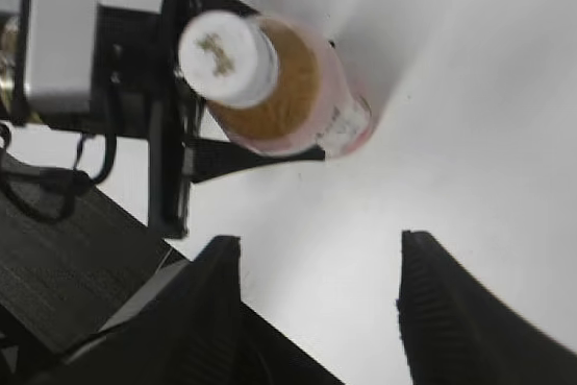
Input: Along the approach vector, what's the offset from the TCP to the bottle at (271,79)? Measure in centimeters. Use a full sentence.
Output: The remaining forward travel before the fingers are even with the bottle at (271,79) is 9.2 centimeters.
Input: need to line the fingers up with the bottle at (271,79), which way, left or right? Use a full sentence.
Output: In the photo, the bottle at (271,79) is found to the left of the gripper.
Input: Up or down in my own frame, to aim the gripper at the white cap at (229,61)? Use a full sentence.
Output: In the gripper's frame, pointing straight at the white cap at (229,61) requires the gripper to move up.
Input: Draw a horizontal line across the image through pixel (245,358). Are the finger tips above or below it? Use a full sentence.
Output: The finger tips appear above pixel (245,358) in the image.
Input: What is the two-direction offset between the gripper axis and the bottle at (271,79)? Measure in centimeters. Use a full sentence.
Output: To center the bottle at (271,79) on the tool axis, the gripper moves 1.7 centimeters left and 2.2 centimeters up.
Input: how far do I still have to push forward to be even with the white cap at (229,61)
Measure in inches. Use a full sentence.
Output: The approach depth from the fingertips to the white cap at (229,61) is about 3.1 inches.
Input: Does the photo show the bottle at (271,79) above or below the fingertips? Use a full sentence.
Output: In the photo, the bottle at (271,79) is above the fingertips.
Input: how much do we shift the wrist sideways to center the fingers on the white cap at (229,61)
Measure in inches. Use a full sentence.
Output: With respect to the gripper tips, the lateral displacement of the white cap at (229,61) is 1.2 inches left.
